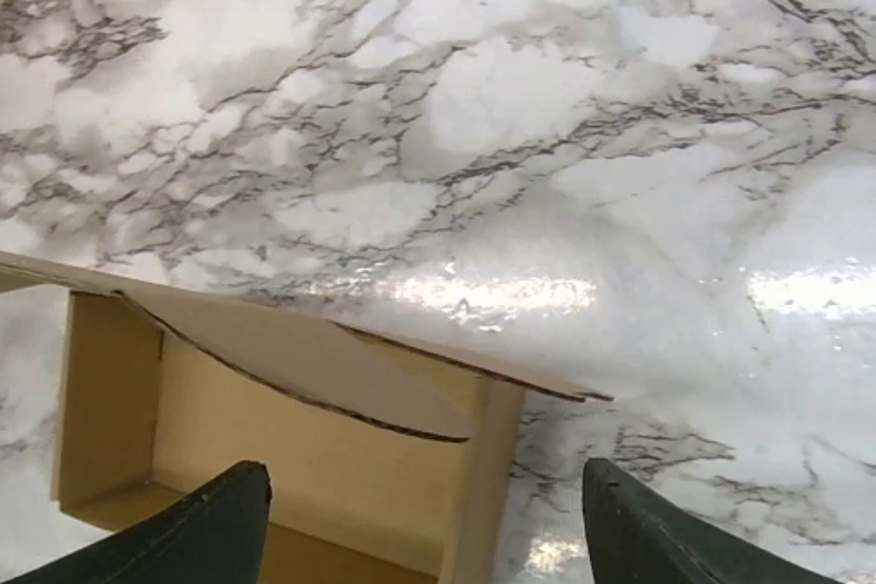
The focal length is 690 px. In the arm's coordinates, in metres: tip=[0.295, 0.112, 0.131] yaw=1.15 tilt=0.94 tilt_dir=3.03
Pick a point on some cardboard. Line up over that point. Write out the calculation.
Cardboard: pixel (346, 434)
Going straight down, the gripper lands at: (554, 439)
Error right in the image ≈ -0.087 m
Error up in the image ≈ 0.001 m
Image right, in the arm's axes = (cos(yaw), sin(yaw)) = (cos(1.15), sin(1.15)) = (0.408, 0.913)
Image up, in the arm's axes = (-sin(yaw), cos(yaw)) = (-0.913, 0.408)
Move = error right · image right + error up · image up = -0.087 · (0.408, 0.913) + 0.001 · (-0.913, 0.408) = (-0.036, -0.079) m
Goal = tip + move = (0.295, 0.112) + (-0.036, -0.079) = (0.259, 0.033) m
Length of the move = √((-0.036)² + (-0.079)²) = 0.087 m
Already lined up (within 0.02 m)? 0.087 ≥ 0.02, so no
